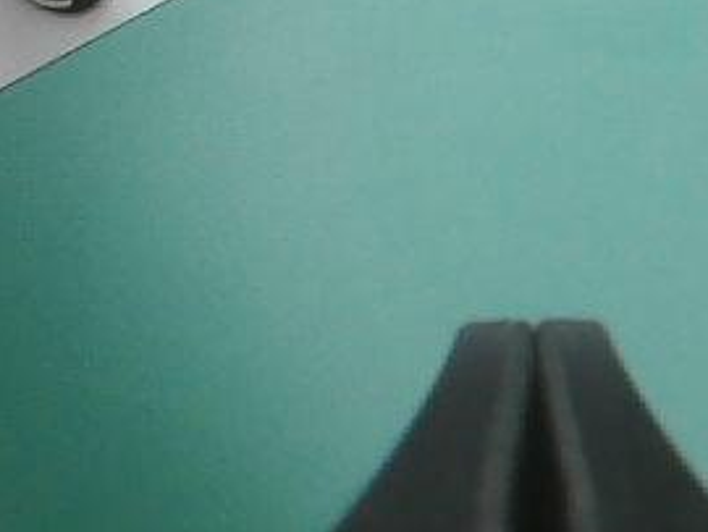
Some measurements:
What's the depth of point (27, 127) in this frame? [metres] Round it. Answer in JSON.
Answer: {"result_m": 0.73}
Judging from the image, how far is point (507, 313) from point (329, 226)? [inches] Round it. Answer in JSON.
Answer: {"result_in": 4}
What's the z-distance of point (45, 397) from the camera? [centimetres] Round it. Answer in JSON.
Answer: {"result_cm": 64}
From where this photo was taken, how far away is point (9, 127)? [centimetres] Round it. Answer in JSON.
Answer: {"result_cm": 74}
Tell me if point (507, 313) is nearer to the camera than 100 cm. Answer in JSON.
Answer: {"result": true}
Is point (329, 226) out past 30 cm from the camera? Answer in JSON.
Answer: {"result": true}
